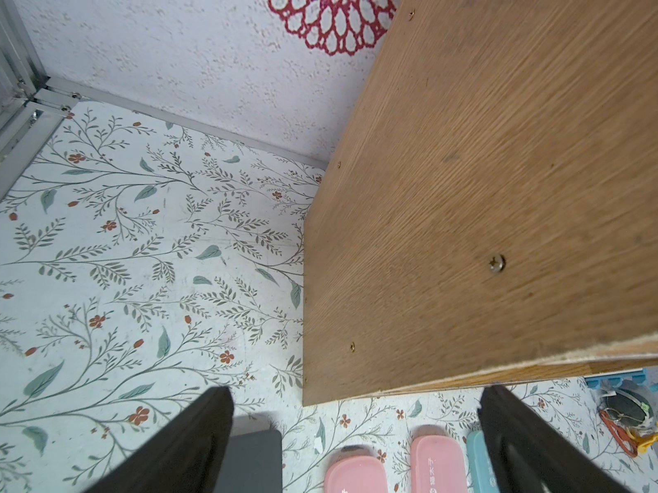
Input: How far should I advance the hand so its fingertips are level with the pink case at (436,452)? No need to be exact.
Output: 6 inches.
Input: You're looking through the wrist camera. How would you move to aim straight at the pink case at (436,452)? No need to be exact.
Output: 4 inches right and 12 inches down.
